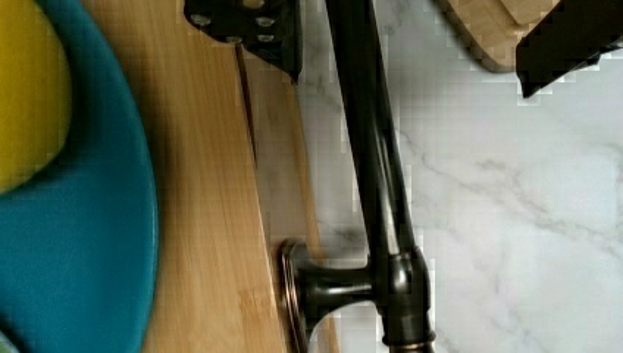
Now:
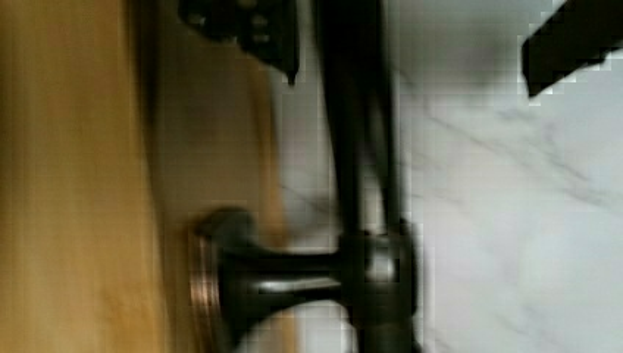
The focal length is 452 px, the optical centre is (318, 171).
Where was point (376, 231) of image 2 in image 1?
[395, 251]
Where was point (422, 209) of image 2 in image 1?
[424, 236]
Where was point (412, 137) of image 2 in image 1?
[415, 183]
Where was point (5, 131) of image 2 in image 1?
[178, 199]
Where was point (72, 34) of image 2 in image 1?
[219, 143]
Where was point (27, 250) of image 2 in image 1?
[190, 269]
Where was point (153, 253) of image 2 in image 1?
[267, 268]
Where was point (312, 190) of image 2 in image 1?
[341, 223]
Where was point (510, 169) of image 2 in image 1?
[489, 206]
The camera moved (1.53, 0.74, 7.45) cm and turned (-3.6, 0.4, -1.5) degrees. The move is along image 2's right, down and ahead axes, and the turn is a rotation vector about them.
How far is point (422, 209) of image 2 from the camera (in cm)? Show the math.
Match in image 1: (424, 236)
Lens distortion: small
Corrected for the turn = (424, 236) rotated by (3.6, -0.4, 1.5) degrees = (419, 210)
Disparity in x = 419 − 422 = -3 px, too small to triangulate
Estimated depth ≈ 22.4 cm
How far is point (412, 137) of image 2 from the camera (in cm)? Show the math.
Match in image 1: (415, 183)
Lens distortion: small
Corrected for the turn = (415, 183) rotated by (3.6, -0.4, 1.5) degrees = (412, 157)
Disparity in y = 157 − 137 = 20 px
Pixels from centre = 157 − 171 = -14 px
Depth = (focal length × move down − pixels from centre × move ahead) / disparity = (452 × 0.74 − (-14) × 7.45) / 20 = (334.48 − (-104.3)) / 20 = 438.78 / 20 = 21.9 cm
